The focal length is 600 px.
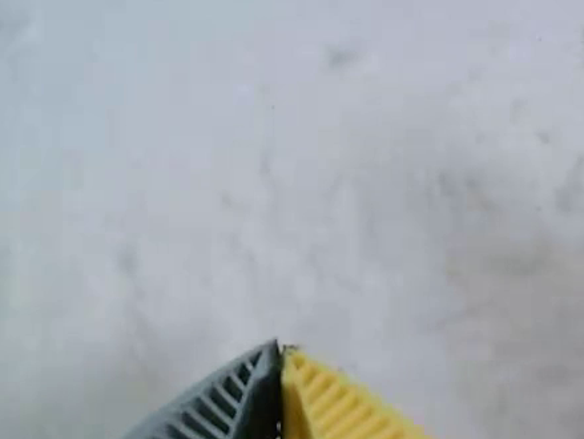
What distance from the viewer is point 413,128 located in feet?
0.751

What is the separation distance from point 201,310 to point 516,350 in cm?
10.0

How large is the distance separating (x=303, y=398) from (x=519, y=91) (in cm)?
17.4

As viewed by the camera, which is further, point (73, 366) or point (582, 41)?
point (582, 41)

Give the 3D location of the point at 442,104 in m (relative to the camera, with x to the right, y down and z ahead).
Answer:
(0.059, -0.045, 0.234)

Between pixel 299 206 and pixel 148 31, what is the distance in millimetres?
113

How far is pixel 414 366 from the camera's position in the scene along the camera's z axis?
181mm

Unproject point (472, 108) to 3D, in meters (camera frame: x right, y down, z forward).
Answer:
(0.071, -0.043, 0.232)

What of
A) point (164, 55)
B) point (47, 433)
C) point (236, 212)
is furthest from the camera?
point (164, 55)

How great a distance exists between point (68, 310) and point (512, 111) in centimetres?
17.6

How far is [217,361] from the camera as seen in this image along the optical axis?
0.606ft

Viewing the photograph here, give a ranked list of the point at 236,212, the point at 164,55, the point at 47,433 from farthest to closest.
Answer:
the point at 164,55 > the point at 236,212 > the point at 47,433

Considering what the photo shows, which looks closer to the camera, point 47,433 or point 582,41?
point 47,433

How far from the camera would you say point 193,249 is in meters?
0.205

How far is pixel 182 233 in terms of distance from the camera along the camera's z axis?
20.9 centimetres

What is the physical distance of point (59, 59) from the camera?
258 millimetres

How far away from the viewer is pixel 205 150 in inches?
8.96

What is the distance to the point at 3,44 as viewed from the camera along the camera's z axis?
0.872ft

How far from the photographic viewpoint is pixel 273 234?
0.207 m

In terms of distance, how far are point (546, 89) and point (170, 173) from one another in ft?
0.490

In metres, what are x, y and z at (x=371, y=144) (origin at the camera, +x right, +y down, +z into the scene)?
(0.030, -0.028, 0.226)

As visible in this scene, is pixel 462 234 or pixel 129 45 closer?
pixel 462 234

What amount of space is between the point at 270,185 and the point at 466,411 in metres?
0.101
